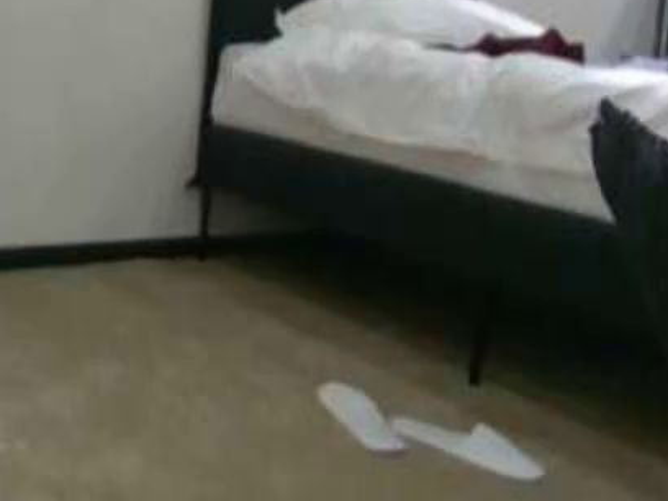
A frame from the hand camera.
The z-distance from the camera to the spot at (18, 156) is one hundred ninety-six centimetres.
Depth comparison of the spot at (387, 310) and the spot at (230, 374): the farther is the spot at (387, 310).
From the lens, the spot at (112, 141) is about two hundred eighteen centimetres away.
